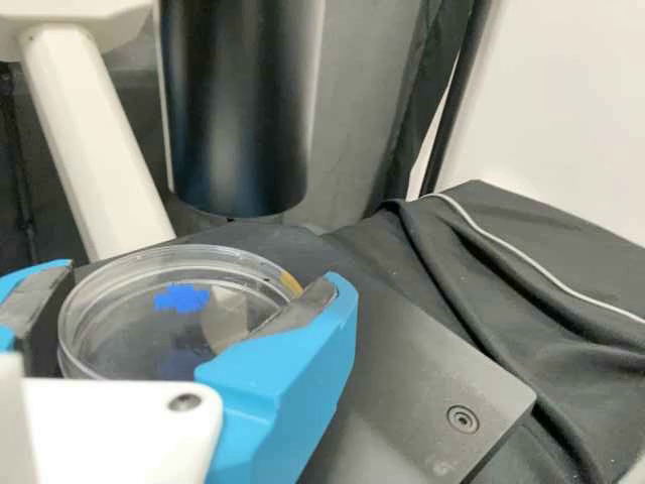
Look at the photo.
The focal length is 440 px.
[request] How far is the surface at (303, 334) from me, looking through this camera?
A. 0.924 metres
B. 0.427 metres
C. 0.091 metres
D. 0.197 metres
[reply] C. 0.091 metres
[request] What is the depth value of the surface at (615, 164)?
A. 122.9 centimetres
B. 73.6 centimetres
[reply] B. 73.6 centimetres
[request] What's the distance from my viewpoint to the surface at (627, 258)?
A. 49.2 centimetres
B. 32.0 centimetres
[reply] A. 49.2 centimetres
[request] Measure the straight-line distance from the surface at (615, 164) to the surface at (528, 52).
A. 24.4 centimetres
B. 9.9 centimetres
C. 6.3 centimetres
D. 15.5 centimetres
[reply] A. 24.4 centimetres
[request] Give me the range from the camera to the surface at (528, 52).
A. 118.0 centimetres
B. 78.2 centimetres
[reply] B. 78.2 centimetres
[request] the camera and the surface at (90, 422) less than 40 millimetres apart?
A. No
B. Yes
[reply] A. No
